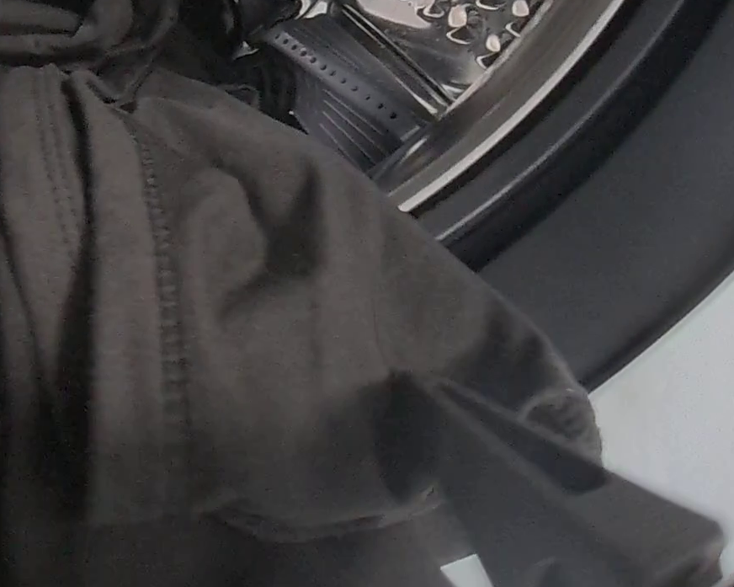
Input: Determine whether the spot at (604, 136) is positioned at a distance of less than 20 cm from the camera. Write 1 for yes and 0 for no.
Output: 1
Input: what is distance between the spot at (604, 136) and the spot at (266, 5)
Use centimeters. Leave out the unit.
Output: 26.3
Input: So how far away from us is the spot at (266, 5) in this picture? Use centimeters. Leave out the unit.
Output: 26.9
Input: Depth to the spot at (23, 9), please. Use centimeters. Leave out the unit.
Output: 8.7
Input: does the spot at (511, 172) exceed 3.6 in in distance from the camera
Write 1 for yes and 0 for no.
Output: 1
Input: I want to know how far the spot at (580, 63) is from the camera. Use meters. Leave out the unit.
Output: 0.117
